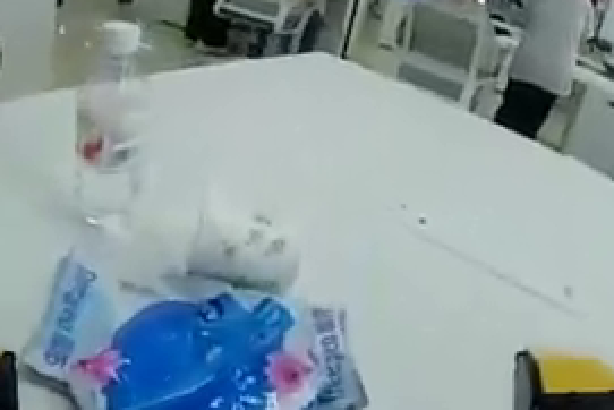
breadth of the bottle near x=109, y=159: 5.5 cm.
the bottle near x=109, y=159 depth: 37.8 cm.
